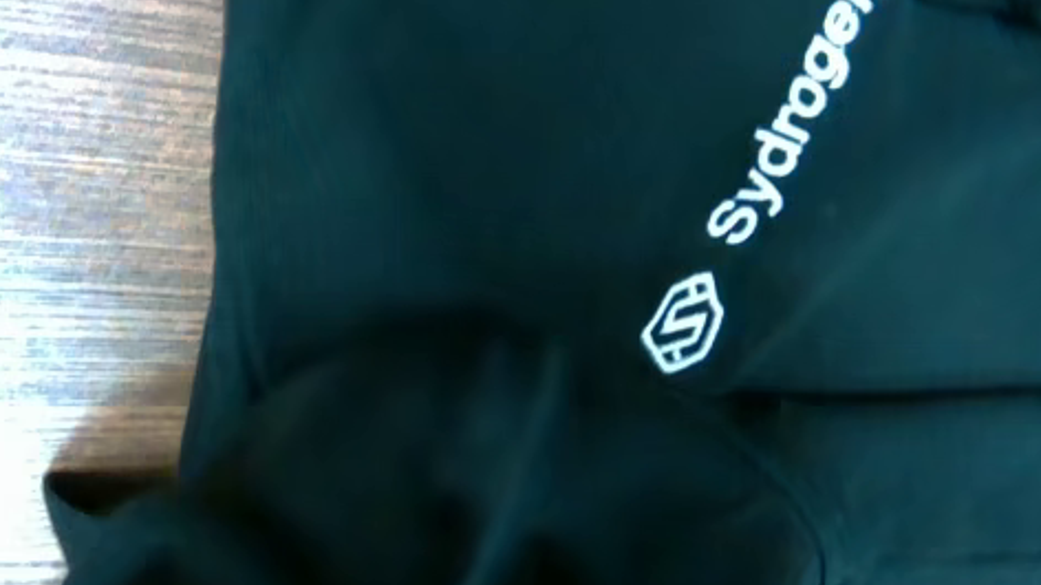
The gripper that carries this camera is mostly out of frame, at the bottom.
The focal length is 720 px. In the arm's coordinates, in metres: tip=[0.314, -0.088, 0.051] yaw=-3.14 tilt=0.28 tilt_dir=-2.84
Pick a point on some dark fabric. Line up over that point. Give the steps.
Dark fabric: at (885, 552)
Where the gripper would land: (368, 423)
Error right in the image ≈ 0.153 m
Error up in the image ≈ -0.073 m
Image right, in the arm's axes = (cos(yaw), sin(yaw)) = (cos(-3.14), sin(-3.14)) = (-1.000, -0.002)
Image up, in the arm's axes = (-sin(yaw), cos(yaw)) = (0.002, -1.000)
Move = error right × image right + error up × image up = 0.153 × (-1.000, -0.002) + (-0.073) × (0.002, -1.000) = (-0.153, 0.073) m
Target = tip + move = (0.314, -0.088) + (-0.153, 0.073) = (0.161, -0.015) m
Distance to move = √((-0.153)² + 0.073²) = 0.170 m
Lined up before moving (within 0.02 m)? 0.170 ≥ 0.02, so no
